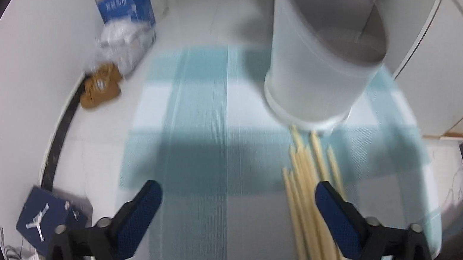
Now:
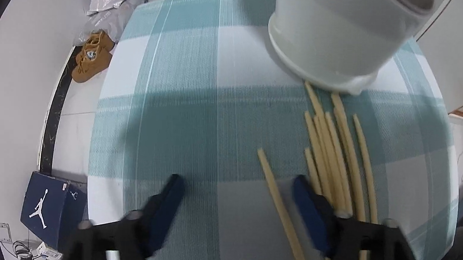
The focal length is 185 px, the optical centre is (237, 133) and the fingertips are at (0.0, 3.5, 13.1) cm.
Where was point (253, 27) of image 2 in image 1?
[253, 80]
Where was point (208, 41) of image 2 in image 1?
[219, 91]
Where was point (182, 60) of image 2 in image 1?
[200, 105]
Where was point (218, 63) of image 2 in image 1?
[227, 108]
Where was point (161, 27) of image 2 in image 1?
[181, 76]
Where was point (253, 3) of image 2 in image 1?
[254, 60]
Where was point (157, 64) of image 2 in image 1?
[180, 107]
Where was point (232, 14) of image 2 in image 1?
[237, 68]
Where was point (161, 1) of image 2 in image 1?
[178, 50]
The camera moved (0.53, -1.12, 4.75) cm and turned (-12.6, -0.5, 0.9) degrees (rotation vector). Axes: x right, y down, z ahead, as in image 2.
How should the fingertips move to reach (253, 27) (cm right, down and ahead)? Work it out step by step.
Same point in image 1: (253, 80)
Lens distortion: too large to triangulate
Estimated depth ≈ 14.7 cm
Right of the camera ≈ 1.4 cm
Down from the camera ≈ -9.6 cm
From the fingertips = (right, down, depth) - fingertips = (1.4, -9.6, 14.7) - (0.0, 3.5, 13.1) = (1.4, -13.1, 1.6) cm
Between the fingers? no
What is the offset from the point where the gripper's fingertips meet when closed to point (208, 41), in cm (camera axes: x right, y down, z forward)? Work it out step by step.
Same point in image 1: (219, 91)
Lens distortion: too large to triangulate
Estimated depth ≈ 14.3 cm
Right of the camera ≈ -2.5 cm
Down from the camera ≈ -7.9 cm
From the fingertips = (right, down, depth) - fingertips = (-2.5, -7.9, 14.3) - (0.0, 3.5, 13.1) = (-2.5, -11.4, 1.2) cm
Between the fingers? no
